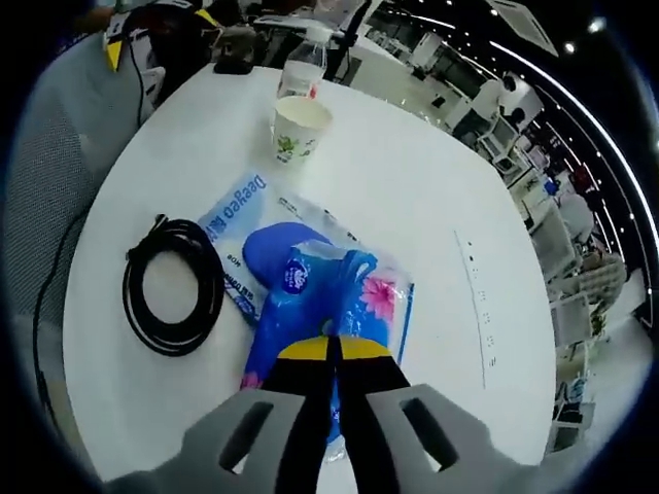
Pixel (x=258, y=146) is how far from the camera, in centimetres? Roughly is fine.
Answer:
The camera is separated from pixel (x=258, y=146) by 28 centimetres.
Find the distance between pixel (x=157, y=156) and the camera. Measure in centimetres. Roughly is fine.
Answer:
The depth of pixel (x=157, y=156) is 20 centimetres.
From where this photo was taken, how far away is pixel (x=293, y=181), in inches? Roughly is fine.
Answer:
Relative to the camera, pixel (x=293, y=181) sits at a depth of 11 inches.
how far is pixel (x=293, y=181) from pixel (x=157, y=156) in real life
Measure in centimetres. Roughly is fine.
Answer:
Pixel (x=157, y=156) and pixel (x=293, y=181) are 20 centimetres apart.
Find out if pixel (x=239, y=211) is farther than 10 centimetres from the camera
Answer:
yes
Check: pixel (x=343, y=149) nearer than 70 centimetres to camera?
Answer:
yes
